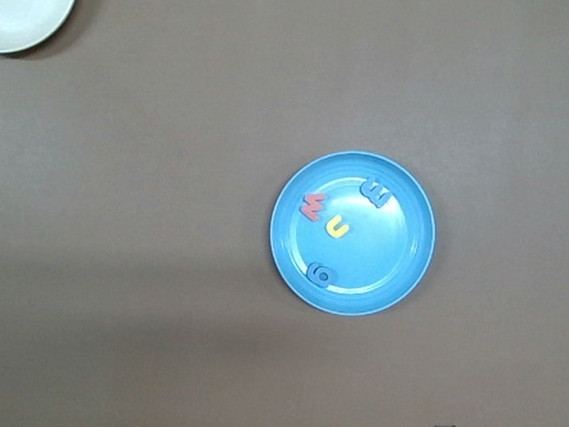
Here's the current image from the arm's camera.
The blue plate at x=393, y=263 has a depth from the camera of 23.9 inches.
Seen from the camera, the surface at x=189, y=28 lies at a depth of 24.7 inches.
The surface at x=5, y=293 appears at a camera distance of 25.7 inches.
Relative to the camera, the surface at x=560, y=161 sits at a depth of 23.4 inches.
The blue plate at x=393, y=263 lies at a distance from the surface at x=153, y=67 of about 14.9 inches.
